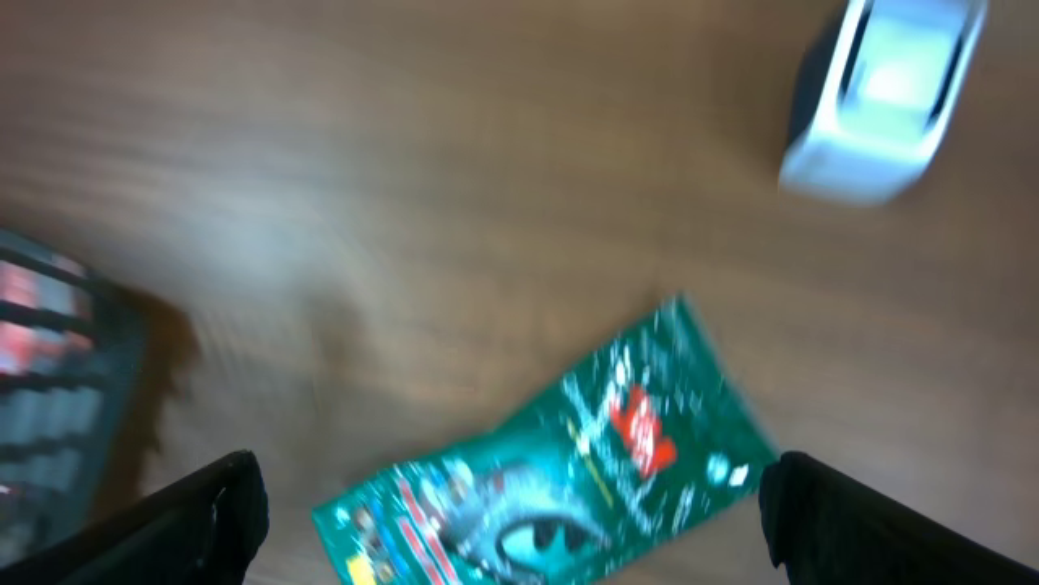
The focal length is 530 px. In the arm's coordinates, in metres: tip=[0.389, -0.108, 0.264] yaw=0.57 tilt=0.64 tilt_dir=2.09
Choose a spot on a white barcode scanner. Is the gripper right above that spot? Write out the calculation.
White barcode scanner: at (882, 73)
Going straight down, the gripper lands at: (504, 415)
Gap right in the image ≈ 0.251 m
Gap up in the image ≈ 0.227 m
Image right, in the arm's axes = (cos(yaw), sin(yaw)) = (cos(0.57), sin(0.57)) = (0.842, 0.540)
Image up, in the arm's axes = (-sin(yaw), cos(yaw)) = (-0.540, 0.842)
Move = gap right · image right + gap up · image up = 0.251 · (0.842, 0.540) + 0.227 · (-0.540, 0.842) = (0.089, 0.327) m
New position = tip + move = (0.389, -0.108) + (0.089, 0.327) = (0.478, 0.219) m
Length of the move = √(0.089² + 0.327²) = 0.339 m
Lined up (within 0.02 m)? 0.339 ≥ 0.02, so no
